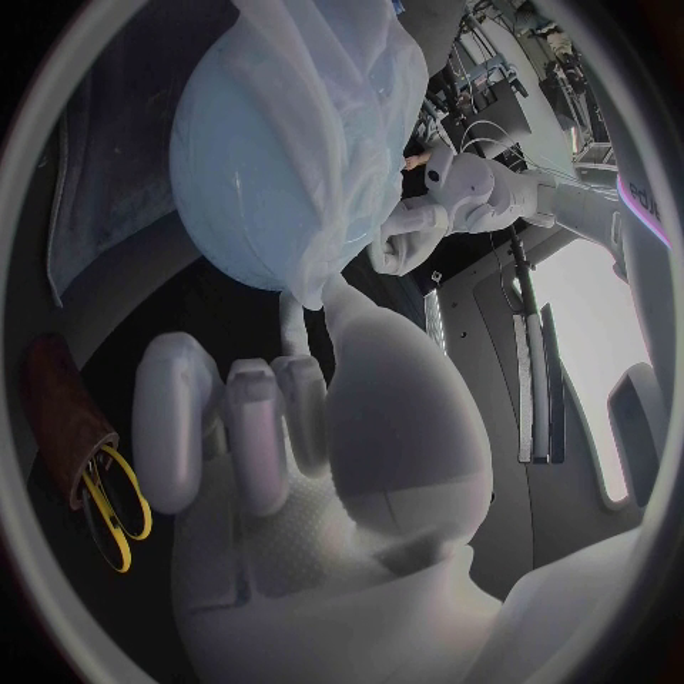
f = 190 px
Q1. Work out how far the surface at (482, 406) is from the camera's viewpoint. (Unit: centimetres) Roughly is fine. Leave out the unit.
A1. 111

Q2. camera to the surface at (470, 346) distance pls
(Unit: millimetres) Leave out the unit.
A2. 1463

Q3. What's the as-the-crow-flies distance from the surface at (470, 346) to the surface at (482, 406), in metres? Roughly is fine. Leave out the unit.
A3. 0.51

